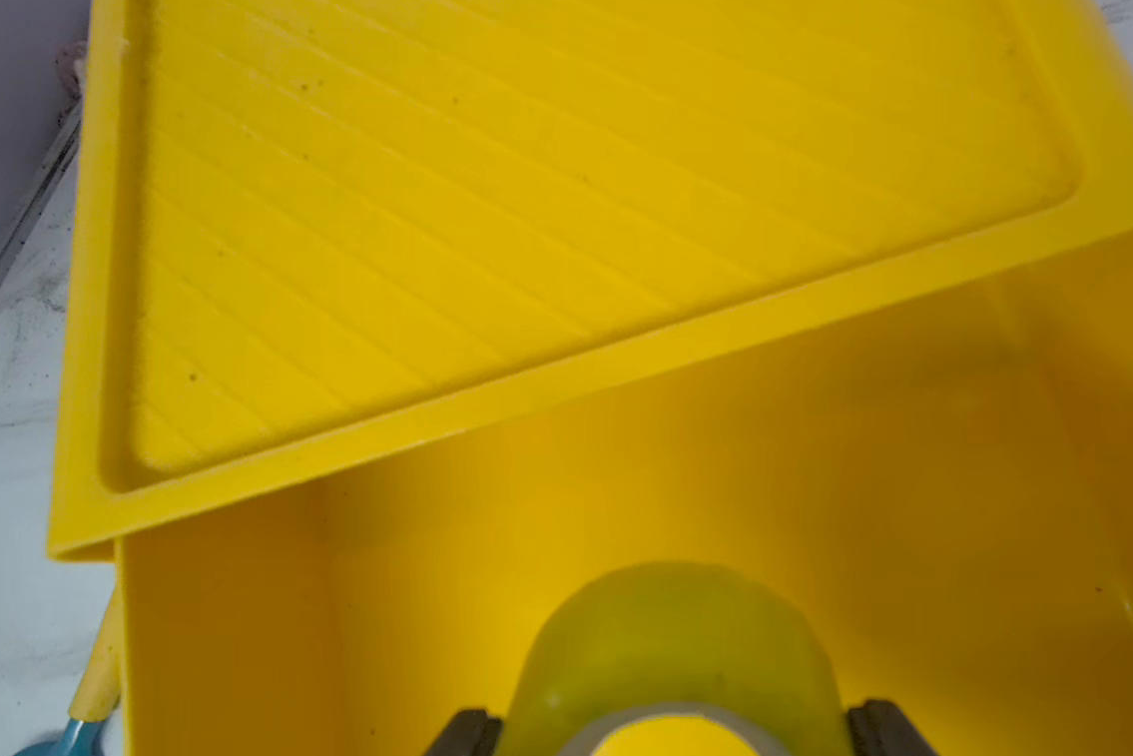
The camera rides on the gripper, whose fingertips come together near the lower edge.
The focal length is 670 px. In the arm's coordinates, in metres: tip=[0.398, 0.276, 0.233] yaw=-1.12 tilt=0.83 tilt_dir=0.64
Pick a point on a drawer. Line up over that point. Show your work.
Drawer: at (1020, 499)
Where the gripper would land: (672, 740)
Error right in the image ≈ 0.067 m
Error up in the image ≈ 0.039 m
Image right, in the arm's axes = (cos(yaw), sin(yaw)) = (cos(-1.12), sin(-1.12)) = (0.436, -0.900)
Image up, in the arm's axes = (-sin(yaw), cos(yaw)) = (0.900, 0.436)
Move = error right × image right + error up × image up = 0.067 × (0.436, -0.900) + 0.039 × (0.900, 0.436) = (0.064, -0.043) m
Target = tip + move = (0.398, 0.276) + (0.064, -0.043) = (0.462, 0.233) m
Length of the move = √(0.064² + (-0.043)²) = 0.077 m
Lined up before moving (within 0.02 m)? 0.077 ≥ 0.02, so no
